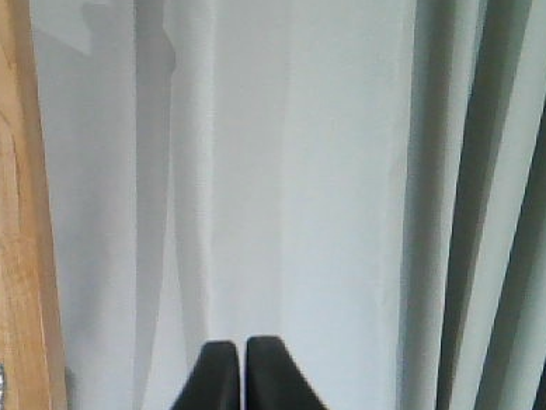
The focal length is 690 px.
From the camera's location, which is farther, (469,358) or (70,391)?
(469,358)

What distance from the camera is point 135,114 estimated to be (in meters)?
0.791

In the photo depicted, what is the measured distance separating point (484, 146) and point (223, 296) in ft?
1.271

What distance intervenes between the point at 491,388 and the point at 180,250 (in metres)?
0.555

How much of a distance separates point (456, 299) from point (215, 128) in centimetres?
45.2

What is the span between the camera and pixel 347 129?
775 mm

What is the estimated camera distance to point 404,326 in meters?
0.967

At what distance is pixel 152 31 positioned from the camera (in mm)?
748

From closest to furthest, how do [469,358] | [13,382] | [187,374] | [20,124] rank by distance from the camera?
[20,124], [13,382], [187,374], [469,358]

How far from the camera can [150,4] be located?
73.8 centimetres

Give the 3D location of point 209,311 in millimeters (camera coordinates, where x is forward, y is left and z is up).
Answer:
(766, 70, -118)

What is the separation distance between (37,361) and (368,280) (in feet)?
1.253

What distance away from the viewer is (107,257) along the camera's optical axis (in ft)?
2.714

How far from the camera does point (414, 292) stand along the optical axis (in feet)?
3.112

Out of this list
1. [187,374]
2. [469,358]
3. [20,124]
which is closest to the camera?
[20,124]

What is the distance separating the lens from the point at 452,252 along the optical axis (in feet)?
3.100

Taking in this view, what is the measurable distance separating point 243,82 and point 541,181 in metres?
0.446

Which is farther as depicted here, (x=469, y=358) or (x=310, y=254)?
(x=469, y=358)

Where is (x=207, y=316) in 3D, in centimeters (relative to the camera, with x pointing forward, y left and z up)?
(76.7, 7.3, -12.4)

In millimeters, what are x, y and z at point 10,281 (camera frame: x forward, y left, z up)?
(688, 264, -77)

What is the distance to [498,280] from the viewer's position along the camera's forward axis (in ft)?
3.126

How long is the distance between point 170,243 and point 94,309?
0.419 ft
